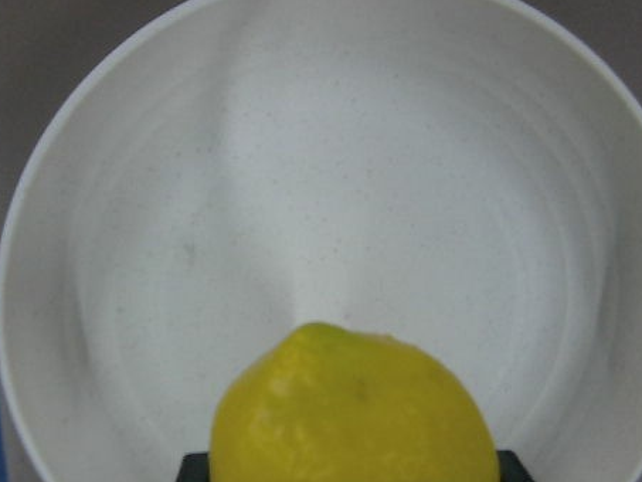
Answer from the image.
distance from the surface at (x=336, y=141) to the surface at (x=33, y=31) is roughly 9.3 cm
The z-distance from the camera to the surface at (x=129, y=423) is 20.5 cm.
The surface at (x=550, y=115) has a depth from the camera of 19.4 cm.
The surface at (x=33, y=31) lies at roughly 18.7 cm from the camera.
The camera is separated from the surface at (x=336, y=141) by 19.7 cm.
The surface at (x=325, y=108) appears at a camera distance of 19.5 cm.
